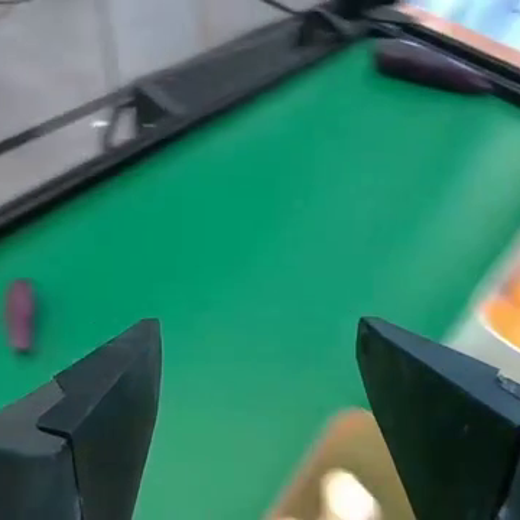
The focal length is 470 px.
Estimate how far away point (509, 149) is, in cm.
55.9
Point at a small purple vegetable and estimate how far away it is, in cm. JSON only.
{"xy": [19, 296], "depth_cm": 34.2}
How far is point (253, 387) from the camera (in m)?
0.337
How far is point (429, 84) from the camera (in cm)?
63.1
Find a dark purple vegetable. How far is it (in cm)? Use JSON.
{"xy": [408, 62], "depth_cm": 61.7}
